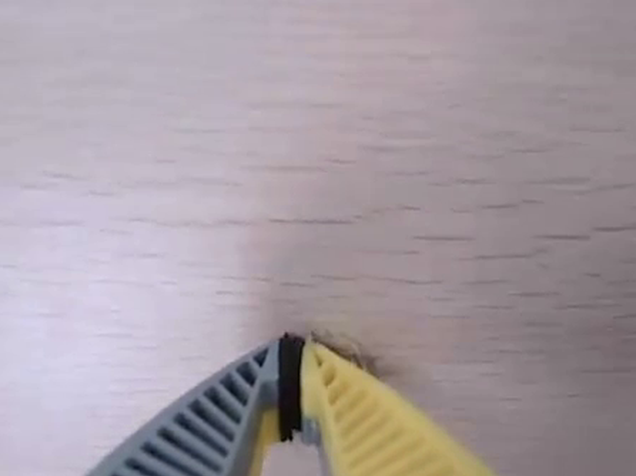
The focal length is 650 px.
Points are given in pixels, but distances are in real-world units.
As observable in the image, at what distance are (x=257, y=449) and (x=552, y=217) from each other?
60mm

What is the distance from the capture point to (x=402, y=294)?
0.11m

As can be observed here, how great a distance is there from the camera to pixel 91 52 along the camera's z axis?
0.10 metres

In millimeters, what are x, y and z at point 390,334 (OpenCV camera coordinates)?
(12, 17, 111)

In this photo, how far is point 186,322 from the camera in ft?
0.37

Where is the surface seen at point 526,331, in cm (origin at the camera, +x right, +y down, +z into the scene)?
(3.5, 1.6, 10.9)

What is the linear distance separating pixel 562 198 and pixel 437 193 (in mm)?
20

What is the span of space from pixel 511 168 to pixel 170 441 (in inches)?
2.64

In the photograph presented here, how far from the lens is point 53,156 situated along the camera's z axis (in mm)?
106

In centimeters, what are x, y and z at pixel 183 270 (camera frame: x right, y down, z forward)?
(-2.3, 0.5, 11.0)

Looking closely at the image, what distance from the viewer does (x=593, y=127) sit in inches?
3.92

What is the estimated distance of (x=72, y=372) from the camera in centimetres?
11.7

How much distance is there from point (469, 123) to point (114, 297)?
0.07 m

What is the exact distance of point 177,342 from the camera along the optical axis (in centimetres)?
11.4

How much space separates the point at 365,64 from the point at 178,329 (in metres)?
0.06

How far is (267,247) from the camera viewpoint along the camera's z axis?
10.8cm

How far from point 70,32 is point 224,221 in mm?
37

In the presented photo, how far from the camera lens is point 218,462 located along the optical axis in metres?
0.09
